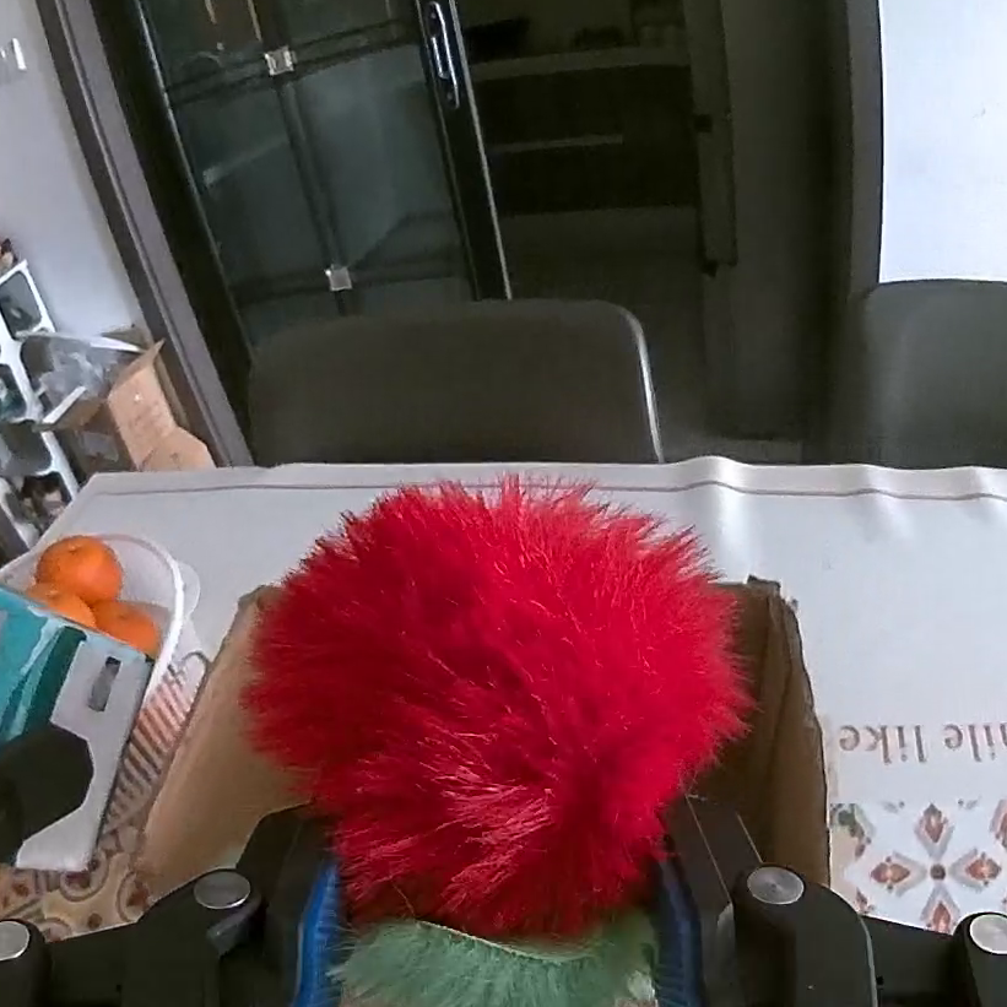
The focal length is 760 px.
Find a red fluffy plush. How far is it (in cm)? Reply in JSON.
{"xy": [498, 681], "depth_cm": 8.4}
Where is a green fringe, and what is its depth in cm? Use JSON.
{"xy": [513, 996], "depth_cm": 7.7}
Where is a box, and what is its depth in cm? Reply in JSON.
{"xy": [220, 780], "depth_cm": 29.2}
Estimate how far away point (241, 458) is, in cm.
190.4
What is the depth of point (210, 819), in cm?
28.1
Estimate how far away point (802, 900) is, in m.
0.07
